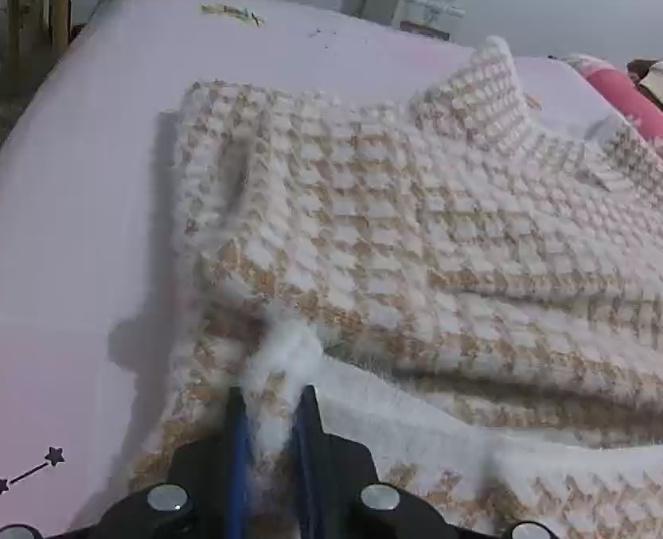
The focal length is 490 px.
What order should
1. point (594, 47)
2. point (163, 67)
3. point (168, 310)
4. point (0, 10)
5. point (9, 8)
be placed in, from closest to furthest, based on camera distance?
point (168, 310) → point (163, 67) → point (9, 8) → point (0, 10) → point (594, 47)

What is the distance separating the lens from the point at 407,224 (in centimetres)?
17.3

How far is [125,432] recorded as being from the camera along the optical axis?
0.124m

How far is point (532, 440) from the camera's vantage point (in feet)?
0.462

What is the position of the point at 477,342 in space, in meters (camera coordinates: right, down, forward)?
(0.044, 0.021, 0.141)

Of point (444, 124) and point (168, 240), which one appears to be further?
point (444, 124)

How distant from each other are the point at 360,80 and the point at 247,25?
0.376 feet

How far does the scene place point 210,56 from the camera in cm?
30.8

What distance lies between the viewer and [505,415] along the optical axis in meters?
0.142

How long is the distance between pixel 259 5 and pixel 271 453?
44.8 centimetres

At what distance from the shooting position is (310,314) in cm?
12.8

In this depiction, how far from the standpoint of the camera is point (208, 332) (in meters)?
0.135

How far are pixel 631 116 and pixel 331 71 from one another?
437mm

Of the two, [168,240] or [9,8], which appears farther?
[9,8]

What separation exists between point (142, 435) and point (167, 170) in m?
0.126

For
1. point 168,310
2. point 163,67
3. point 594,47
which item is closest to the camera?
point 168,310

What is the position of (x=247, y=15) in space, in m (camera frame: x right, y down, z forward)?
(-0.069, -0.230, 0.396)

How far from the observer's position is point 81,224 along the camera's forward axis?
172mm

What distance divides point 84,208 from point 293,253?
0.099 meters

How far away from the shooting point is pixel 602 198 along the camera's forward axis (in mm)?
251

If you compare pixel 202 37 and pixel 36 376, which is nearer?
pixel 36 376

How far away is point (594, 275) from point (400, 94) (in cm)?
23.2

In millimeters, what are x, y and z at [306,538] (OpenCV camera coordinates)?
(-3, 47, 76)
